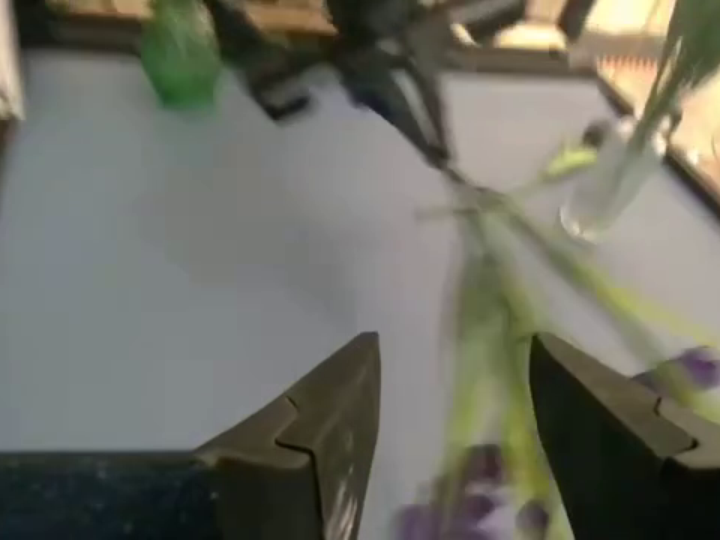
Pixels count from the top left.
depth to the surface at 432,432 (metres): 0.329
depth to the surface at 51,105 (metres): 0.481
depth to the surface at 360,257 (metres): 0.423
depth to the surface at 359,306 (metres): 0.390
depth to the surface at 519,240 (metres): 0.468
